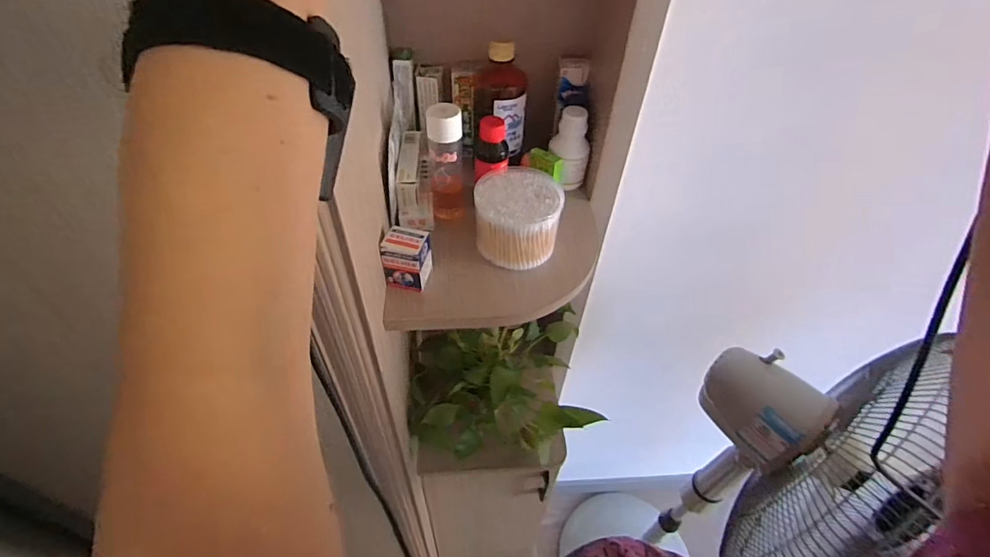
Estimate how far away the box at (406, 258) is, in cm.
51.3
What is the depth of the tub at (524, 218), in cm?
56.0
